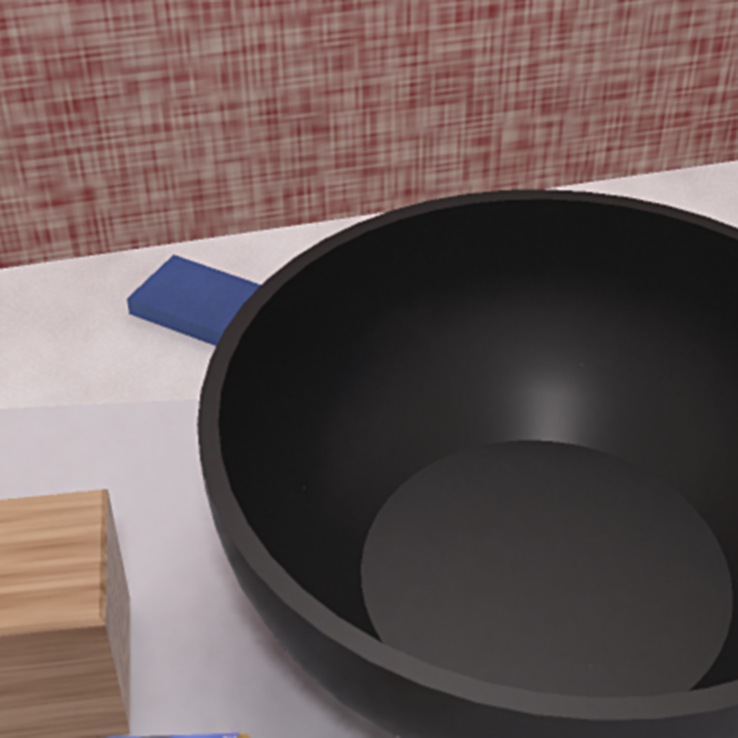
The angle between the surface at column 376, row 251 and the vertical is 3°.
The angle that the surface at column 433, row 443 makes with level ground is 40°.
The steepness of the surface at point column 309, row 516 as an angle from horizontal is 48°.
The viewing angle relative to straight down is 48°.
